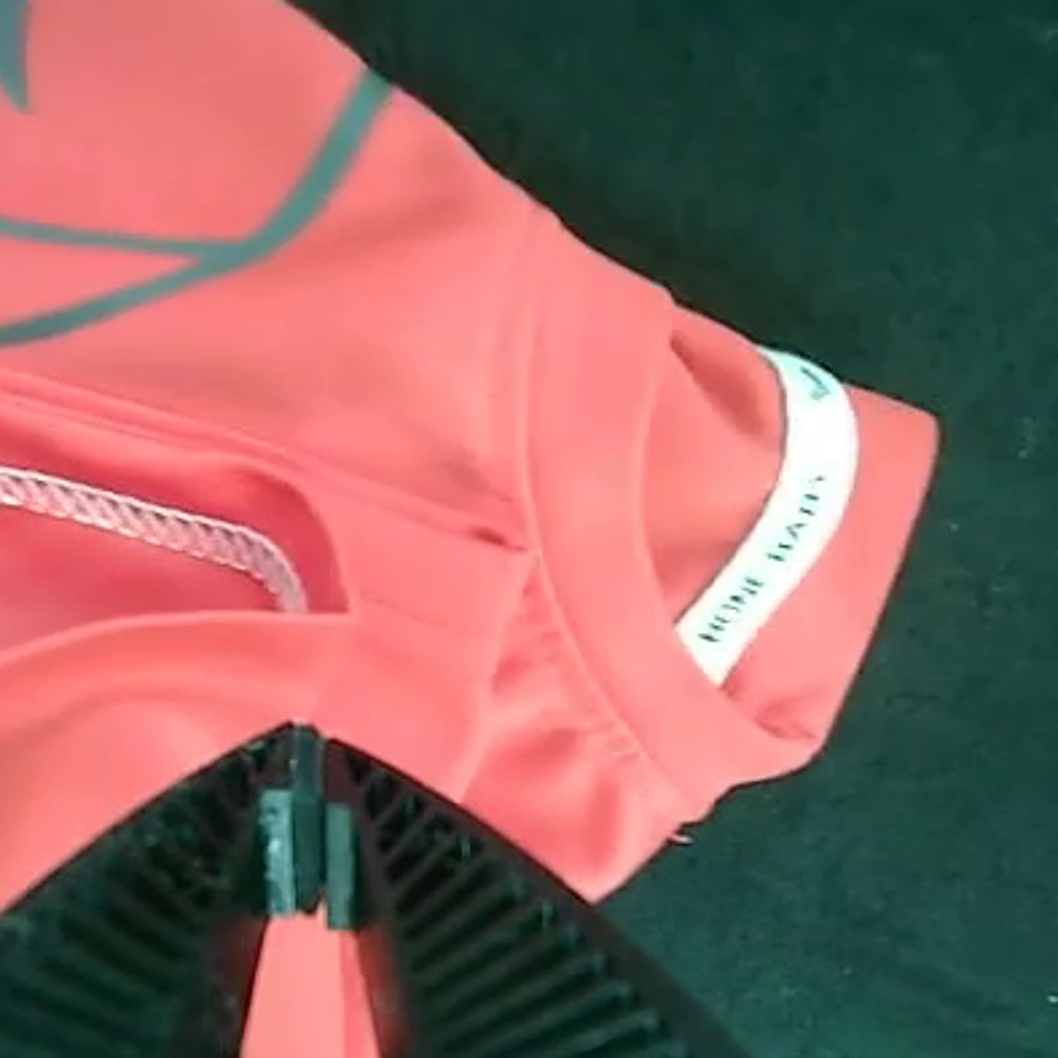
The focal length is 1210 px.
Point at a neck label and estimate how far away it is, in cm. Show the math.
Pixel: (774, 543)
Opposite edges: (728, 676), (820, 370)
Apparent span = sqrt((820 - 728)^2 + (676 - 370)^2) = 320 px
Physical span: about 4.1 cm
Distance = focal length * physical span / apparent span = 1210 * 4.1 / 320 = 15.5 cm
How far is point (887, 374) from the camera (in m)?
0.170
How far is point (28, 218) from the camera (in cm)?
15.0
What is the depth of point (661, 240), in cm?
16.4
